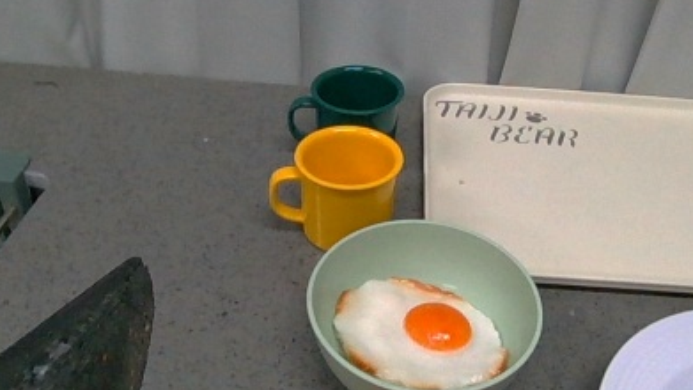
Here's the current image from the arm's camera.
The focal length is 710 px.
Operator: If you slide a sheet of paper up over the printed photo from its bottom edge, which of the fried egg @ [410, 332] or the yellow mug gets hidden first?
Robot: the fried egg
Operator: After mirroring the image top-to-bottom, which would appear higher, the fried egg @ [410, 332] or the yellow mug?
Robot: the fried egg
